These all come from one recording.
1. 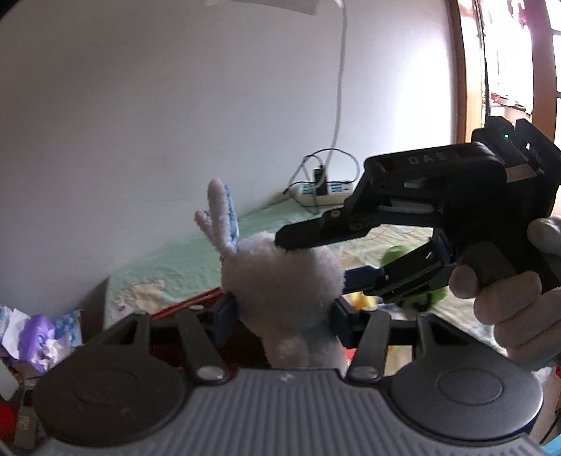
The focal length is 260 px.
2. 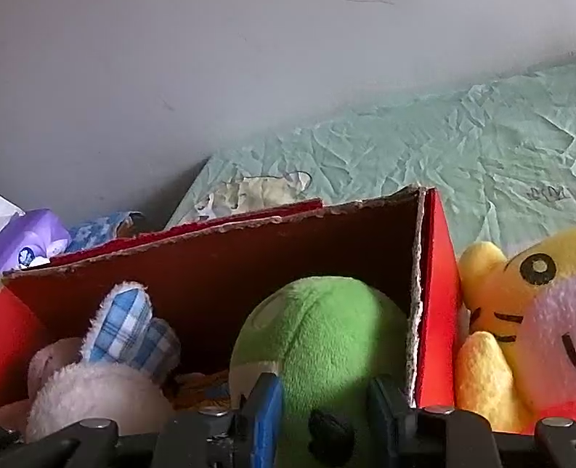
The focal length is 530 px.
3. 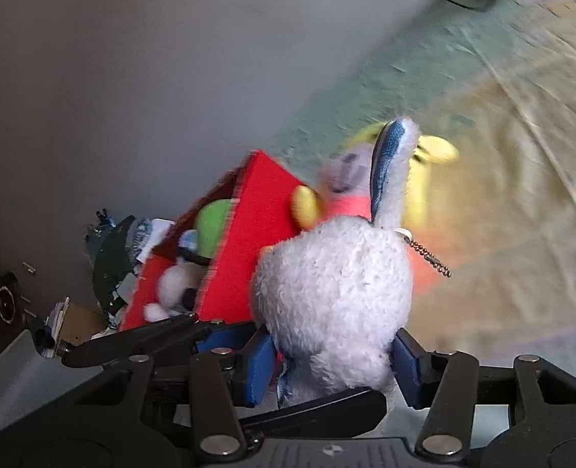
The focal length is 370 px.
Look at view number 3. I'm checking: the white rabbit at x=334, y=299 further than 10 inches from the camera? No.
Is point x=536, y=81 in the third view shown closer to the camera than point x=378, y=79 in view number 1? Yes.
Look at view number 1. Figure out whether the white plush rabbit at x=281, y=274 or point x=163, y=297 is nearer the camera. The white plush rabbit at x=281, y=274.
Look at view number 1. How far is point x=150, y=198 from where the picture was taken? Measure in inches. Approximately 22.7 inches.
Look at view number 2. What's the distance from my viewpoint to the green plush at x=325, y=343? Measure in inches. Approximately 5.8 inches.
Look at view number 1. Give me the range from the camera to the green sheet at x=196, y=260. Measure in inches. Approximately 23.2 inches.
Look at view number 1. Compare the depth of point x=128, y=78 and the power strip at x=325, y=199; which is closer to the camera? Point x=128, y=78.
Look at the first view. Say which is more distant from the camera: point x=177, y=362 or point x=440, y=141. Point x=440, y=141.
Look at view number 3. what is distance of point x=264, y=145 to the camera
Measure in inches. Approximately 33.4 inches.
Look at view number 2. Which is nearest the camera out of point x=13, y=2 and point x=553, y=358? Point x=553, y=358.
